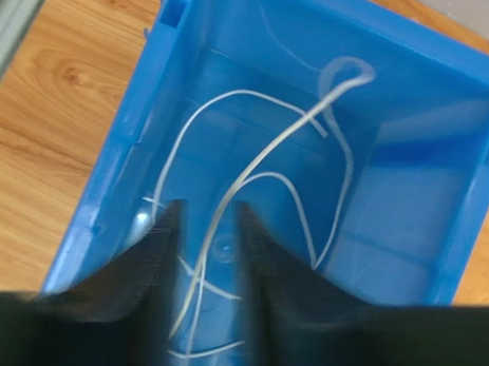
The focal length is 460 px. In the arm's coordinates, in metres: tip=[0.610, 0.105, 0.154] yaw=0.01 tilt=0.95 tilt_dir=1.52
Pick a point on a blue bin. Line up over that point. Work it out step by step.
Blue bin: at (262, 31)
Going straight down, the gripper lands at: (192, 201)
Offset right in the picture ~ 0.031 m
Offset up in the picture ~ 0.086 m
Picture right, in the arm's axes = (cos(yaw), sin(yaw)) = (cos(0.01), sin(0.01)) = (1.000, 0.010)
Picture up, in the arm's axes = (-sin(yaw), cos(yaw)) = (-0.010, 1.000)
Move = offset right * picture right + offset up * picture up = 0.031 * (1.000, 0.010) + 0.086 * (-0.010, 1.000) = (0.030, 0.086) m
New position = tip + move = (0.610, 0.105) + (0.030, 0.086) = (0.640, 0.191) m
Length of the move = sqrt(0.030**2 + 0.086**2) = 0.091 m
Lined up before moving (within 0.02 m)? 0.091 >= 0.02, so no
